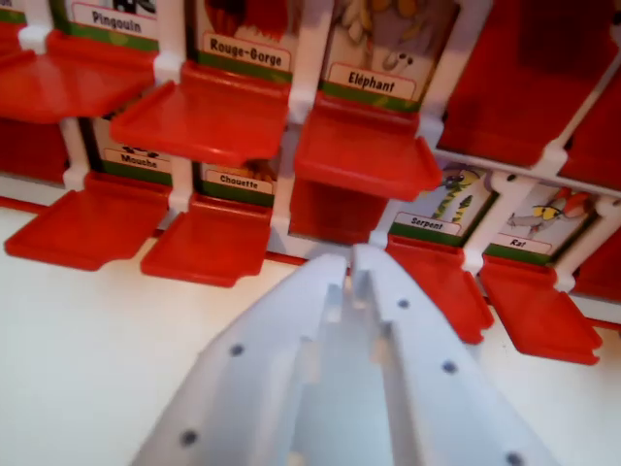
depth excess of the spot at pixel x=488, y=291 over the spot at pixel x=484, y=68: 31 millimeters
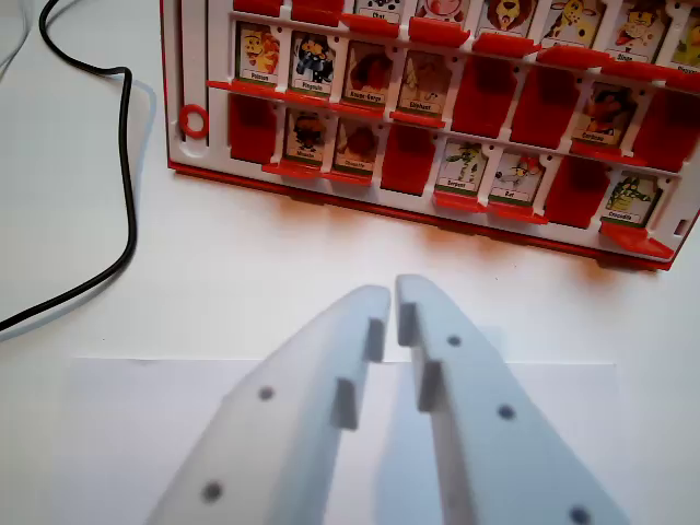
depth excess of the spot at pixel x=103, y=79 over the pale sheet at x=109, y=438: 99 millimeters
